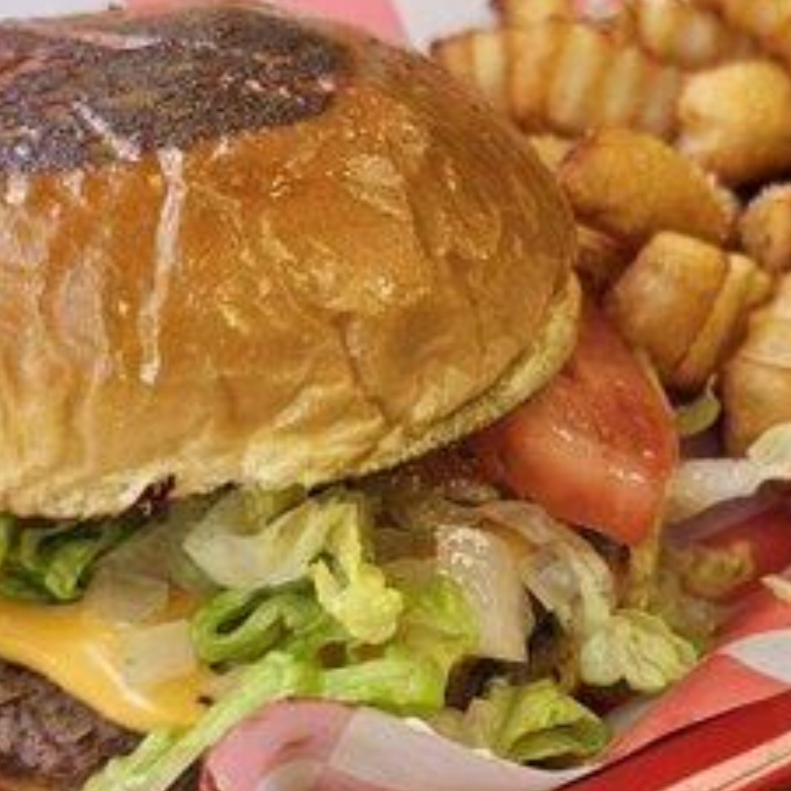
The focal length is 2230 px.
> For this image, determine the depth of the tomato slice at (x=589, y=439). Measure in cm. Roughly is fine. Reply in plain English.
Seen from the camera, the tomato slice at (x=589, y=439) lies at a depth of 30 centimeters.
